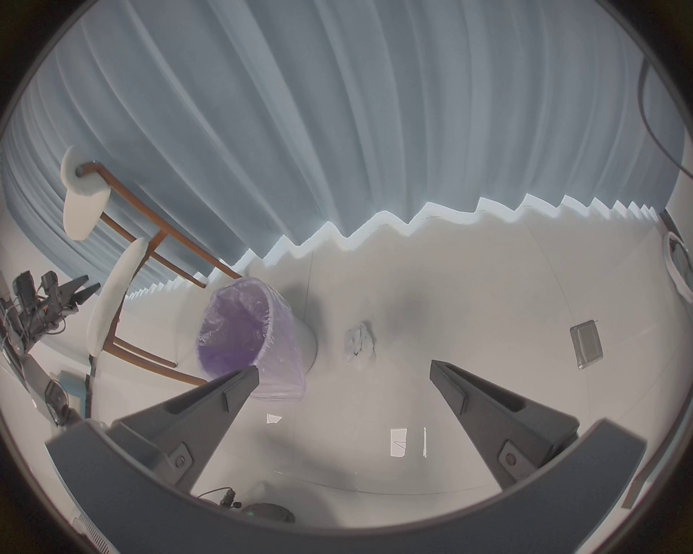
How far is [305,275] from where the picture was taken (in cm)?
66.7

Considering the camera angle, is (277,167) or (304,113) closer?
(304,113)

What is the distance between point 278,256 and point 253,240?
0.129m

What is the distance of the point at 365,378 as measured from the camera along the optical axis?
1.404 feet

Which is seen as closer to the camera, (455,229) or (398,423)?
(398,423)

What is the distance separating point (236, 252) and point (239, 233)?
201 mm

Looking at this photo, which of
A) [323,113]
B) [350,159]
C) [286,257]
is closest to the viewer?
[323,113]

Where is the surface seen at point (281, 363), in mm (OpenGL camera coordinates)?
(-109, -147, -293)

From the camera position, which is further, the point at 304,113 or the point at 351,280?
the point at 351,280

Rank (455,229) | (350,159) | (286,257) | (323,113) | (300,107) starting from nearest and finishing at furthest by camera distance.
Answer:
(300,107), (323,113), (350,159), (455,229), (286,257)

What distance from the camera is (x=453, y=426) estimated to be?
1.005 feet

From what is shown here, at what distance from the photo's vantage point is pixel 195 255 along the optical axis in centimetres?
74.2

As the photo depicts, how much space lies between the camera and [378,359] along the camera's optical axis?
1.457 feet

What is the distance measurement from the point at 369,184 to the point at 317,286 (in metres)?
0.379

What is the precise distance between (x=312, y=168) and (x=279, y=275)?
1.398ft

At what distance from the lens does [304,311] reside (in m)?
0.588

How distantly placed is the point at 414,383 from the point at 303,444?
0.322 m

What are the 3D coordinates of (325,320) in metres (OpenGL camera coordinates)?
(-0.061, -0.129, -0.549)

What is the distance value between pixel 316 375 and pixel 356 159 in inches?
24.19

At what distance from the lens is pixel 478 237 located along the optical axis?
0.530 meters

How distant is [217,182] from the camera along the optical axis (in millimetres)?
478

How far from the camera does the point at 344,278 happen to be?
1.993ft

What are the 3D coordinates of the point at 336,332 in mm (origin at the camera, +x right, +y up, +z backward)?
(-25, -157, -517)
